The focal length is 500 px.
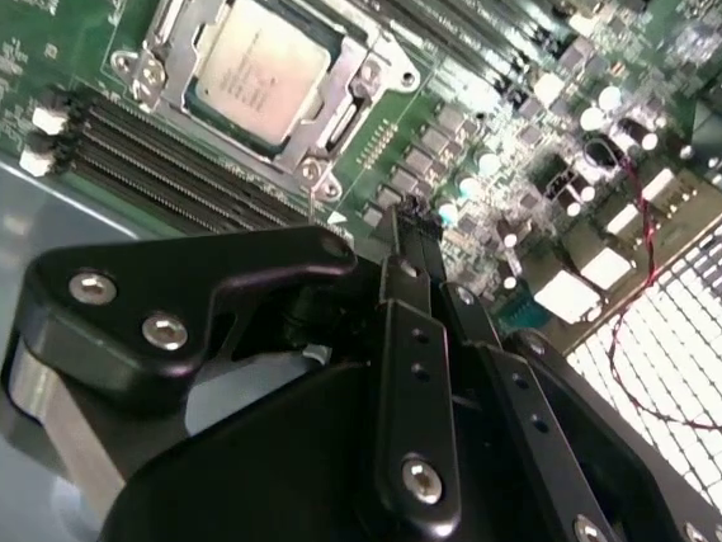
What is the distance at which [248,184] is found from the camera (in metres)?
0.21

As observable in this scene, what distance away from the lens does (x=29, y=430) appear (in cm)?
7.7

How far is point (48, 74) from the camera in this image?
196mm

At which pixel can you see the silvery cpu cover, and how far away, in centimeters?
[352,102], 19.3 centimeters

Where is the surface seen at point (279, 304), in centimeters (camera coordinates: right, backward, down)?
(-1.7, -10.5, 0.7)

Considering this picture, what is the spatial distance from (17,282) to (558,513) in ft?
0.61

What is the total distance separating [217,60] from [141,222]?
0.09 m

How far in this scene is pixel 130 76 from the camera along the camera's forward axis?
0.637 feet

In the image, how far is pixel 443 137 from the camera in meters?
0.19

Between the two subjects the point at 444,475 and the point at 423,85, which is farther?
the point at 423,85

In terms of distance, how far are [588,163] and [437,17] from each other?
84 mm

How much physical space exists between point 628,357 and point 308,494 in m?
0.16

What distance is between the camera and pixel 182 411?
0.07 meters

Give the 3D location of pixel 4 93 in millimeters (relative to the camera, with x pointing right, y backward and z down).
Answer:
(-144, -201, -72)

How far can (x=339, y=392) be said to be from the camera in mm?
82

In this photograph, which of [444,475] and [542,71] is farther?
[542,71]

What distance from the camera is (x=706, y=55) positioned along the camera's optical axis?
18.0cm

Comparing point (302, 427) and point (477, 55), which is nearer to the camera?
point (302, 427)
